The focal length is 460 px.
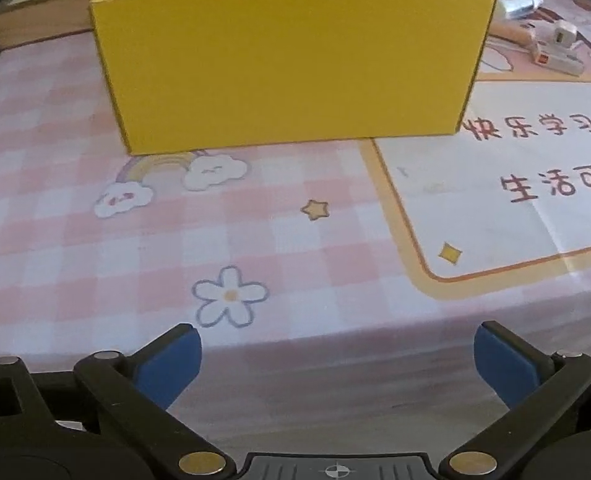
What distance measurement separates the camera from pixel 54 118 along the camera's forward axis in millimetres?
340

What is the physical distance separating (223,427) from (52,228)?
0.543 ft

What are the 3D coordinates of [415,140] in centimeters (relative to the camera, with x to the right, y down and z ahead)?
(8.6, -7.2, 32.1)

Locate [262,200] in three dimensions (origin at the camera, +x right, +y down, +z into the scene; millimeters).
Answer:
(-20, -24, 284)

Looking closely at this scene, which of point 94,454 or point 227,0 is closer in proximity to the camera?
point 94,454

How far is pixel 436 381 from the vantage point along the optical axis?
0.888 feet

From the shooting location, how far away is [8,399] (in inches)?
3.23

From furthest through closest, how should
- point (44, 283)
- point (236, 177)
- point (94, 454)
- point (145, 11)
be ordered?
point (236, 177) → point (44, 283) → point (145, 11) → point (94, 454)

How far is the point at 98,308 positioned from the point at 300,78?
179mm

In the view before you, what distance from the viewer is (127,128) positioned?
28.8 cm

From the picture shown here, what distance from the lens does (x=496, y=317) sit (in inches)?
9.49

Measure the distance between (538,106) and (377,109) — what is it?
0.170m

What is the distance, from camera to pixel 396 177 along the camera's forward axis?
29.7cm

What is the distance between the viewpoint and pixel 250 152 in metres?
0.310

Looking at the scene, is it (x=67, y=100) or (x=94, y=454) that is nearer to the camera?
(x=94, y=454)

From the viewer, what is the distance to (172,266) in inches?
10.07

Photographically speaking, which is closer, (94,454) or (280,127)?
(94,454)

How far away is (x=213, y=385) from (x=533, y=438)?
20.4 centimetres

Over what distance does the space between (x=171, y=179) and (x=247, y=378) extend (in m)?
0.137

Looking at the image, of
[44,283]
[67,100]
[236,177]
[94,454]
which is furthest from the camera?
[67,100]

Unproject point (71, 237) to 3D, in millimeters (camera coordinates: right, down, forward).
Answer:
(-140, 0, 267)

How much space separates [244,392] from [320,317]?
64mm

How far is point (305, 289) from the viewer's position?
247 millimetres
